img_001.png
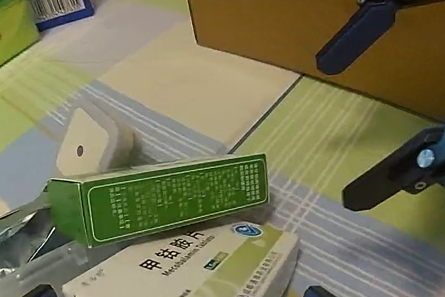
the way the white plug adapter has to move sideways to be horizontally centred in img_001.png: right.
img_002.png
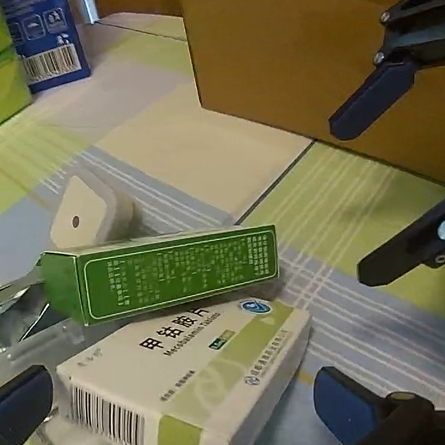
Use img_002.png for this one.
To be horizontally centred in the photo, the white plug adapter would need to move right.
